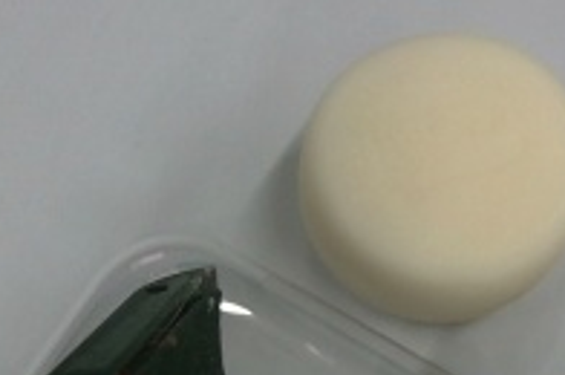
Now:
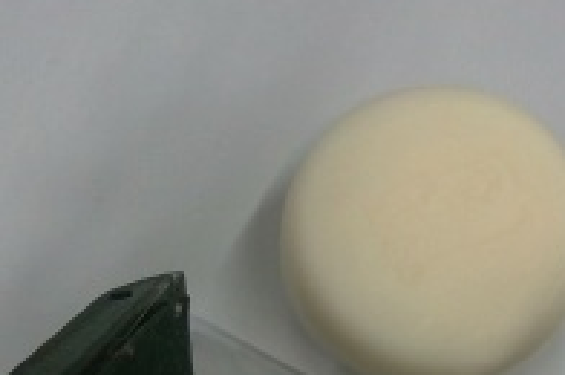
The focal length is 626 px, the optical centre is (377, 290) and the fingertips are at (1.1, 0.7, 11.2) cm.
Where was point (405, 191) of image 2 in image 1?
[417, 123]
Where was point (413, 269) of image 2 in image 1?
[422, 193]
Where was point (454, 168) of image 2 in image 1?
[463, 105]
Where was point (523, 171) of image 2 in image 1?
[527, 109]
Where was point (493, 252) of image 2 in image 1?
[496, 180]
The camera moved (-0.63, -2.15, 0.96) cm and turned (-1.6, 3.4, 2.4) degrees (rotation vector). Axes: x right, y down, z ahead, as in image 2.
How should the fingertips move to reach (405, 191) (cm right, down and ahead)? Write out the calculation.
In image 1: (417, 123)
Lens distortion: small
Without the rotation = (417, 123) rotated by (1.6, -3.4, -2.4) degrees = (373, 104)
Parallax in y = 104 - 191 = -87 px
Pixels from centre = 104 - 290 = -186 px
Depth = (focal length · move down - pixels from centre · move ahead) / parallax = (626 · (-2.15) - (-186) · 0.96) / (-87) = (-1345.9 - (-178.56)) / (-87) = -1167.34 / (-87) = 13.4 cm
Right of the camera = (x - centre x) · depth / focal length = (405 - 377) · 13.4 / 626 = 0.6 cm
Down from the camera = (y - centre y) · depth / focal length = (191 - 290) · 13.4 / 626 = -2.1 cm
Offset = (right, down, depth) - fingertips = (0.6, -2.1, 13.4) - (1.1, 0.7, 11.2) = (-0.5, -2.8, 2.2) cm
Would the fingertips close on that exact spot? no
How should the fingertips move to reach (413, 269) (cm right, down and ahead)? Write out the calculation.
In image 1: (422, 193)
Lens distortion: small
Without the rotation = (422, 193) rotated by (1.6, -3.4, -2.4) degrees = (380, 174)
Parallax in y = 174 - 269 = -95 px
Pixels from centre = 174 - 290 = -116 px
Depth = (focal length · move down - pixels from centre · move ahead) / parallax = (626 · (-2.15) - (-116) · 0.96) / (-95) = (-1345.9 - (-111.36)) / (-95) = -1234.54 / (-95) = 13.0 cm
Right of the camera = (x - centre x) · depth / focal length = (413 - 377) · 13.0 / 626 = 0.7 cm
Down from the camera = (y - centre y) · depth / focal length = (269 - 290) · 13.0 / 626 = -0.4 cm
Offset = (right, down, depth) - fingertips = (0.7, -0.4, 13.0) - (1.1, 0.7, 11.2) = (-0.4, -1.1, 1.8) cm
Would the fingertips close on that exact spot? no
